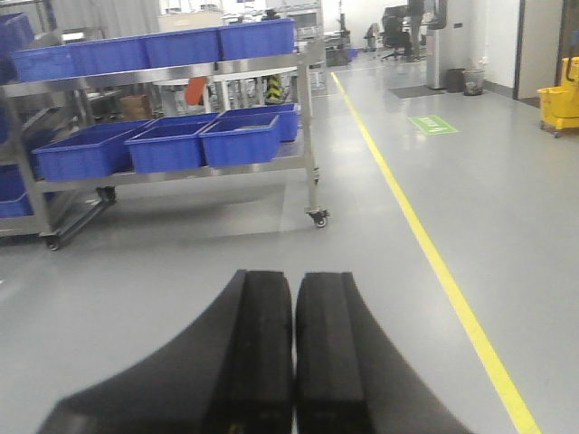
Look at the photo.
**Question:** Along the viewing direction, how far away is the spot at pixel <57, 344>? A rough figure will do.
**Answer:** Around 170 centimetres

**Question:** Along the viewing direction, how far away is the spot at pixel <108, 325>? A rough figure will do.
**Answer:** Around 177 centimetres

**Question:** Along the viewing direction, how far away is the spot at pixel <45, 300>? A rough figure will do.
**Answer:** Around 200 centimetres

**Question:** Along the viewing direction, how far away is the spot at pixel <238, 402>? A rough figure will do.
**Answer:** Around 8 centimetres

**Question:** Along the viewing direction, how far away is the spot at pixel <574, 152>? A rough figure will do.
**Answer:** Around 289 centimetres

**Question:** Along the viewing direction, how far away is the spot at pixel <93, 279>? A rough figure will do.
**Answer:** Around 213 centimetres

